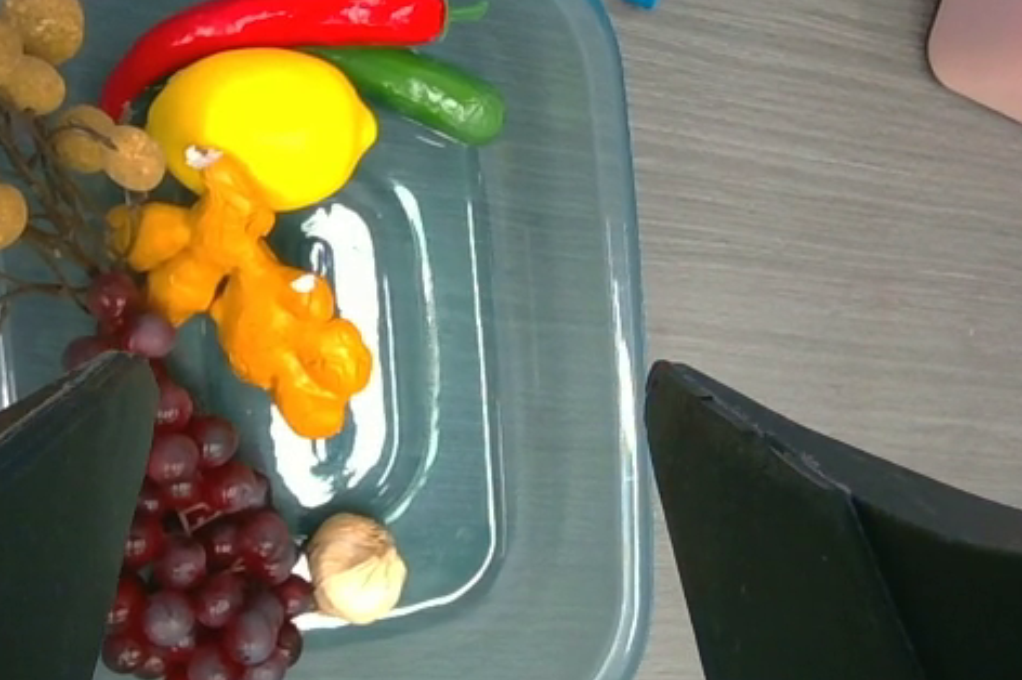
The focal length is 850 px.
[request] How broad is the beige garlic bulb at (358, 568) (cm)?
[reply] 4.2cm
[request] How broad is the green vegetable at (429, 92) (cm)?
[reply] 2.6cm
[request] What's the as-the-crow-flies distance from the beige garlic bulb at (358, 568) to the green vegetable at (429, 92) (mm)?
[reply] 208mm
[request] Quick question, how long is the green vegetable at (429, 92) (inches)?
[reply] 3.3in
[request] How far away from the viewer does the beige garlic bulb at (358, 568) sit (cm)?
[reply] 36.7cm
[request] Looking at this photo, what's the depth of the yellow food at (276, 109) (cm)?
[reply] 32.2cm
